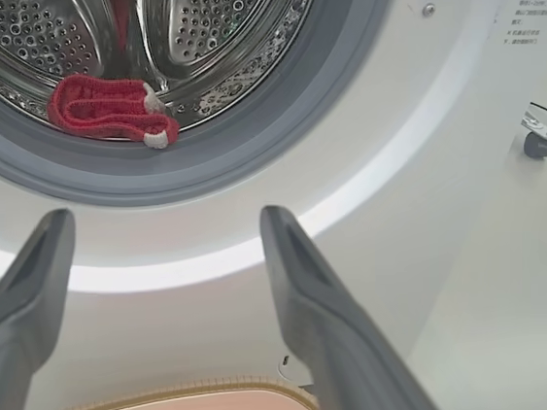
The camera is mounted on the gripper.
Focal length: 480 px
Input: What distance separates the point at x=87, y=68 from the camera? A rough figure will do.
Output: Estimated at 14 inches.
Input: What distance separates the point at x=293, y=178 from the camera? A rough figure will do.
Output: Estimated at 14 inches.
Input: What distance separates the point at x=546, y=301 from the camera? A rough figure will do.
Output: Estimated at 29 inches.
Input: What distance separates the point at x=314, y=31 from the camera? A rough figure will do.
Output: Estimated at 13 inches.
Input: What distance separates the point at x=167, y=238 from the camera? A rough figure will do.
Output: Estimated at 14 inches.
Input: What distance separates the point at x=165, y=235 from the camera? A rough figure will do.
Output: Estimated at 14 inches.
